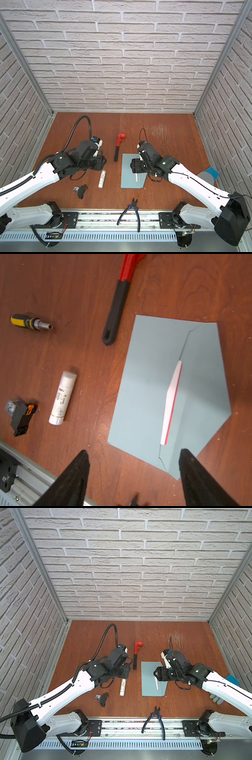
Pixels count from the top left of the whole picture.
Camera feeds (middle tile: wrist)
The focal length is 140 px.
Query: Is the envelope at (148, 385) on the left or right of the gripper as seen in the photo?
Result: Right
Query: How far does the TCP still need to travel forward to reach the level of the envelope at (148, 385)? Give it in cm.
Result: Around 14.5 cm
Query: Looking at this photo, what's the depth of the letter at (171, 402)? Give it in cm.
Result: Around 22.3 cm
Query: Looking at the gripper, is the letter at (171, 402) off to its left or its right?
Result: Right
